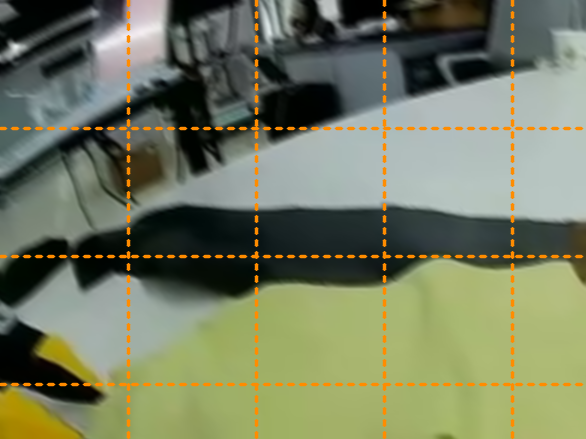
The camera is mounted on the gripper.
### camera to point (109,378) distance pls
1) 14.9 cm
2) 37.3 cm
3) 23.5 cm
3

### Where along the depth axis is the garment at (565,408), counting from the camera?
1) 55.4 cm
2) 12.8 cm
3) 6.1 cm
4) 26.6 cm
2

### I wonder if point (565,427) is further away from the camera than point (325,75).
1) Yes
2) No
2

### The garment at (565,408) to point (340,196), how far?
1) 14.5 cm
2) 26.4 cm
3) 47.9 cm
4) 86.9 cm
2

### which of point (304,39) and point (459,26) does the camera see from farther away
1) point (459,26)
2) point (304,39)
2

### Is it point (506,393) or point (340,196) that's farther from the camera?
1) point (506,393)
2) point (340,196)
2

